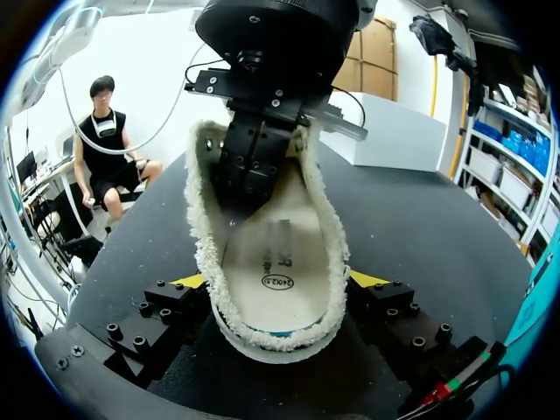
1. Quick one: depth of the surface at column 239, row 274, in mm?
Roughly 96 millimeters.
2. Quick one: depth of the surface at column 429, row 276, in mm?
Roughly 118 millimeters.
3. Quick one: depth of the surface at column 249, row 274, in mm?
Roughly 98 millimeters.
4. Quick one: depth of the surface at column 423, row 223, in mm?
Roughly 182 millimeters.
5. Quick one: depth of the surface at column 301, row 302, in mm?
Roughly 82 millimeters.
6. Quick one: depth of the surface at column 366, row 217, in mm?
Roughly 192 millimeters.
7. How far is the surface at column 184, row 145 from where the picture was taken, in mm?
Looks like 1423 millimeters.
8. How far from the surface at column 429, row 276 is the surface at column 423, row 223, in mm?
Close to 90 millimeters.
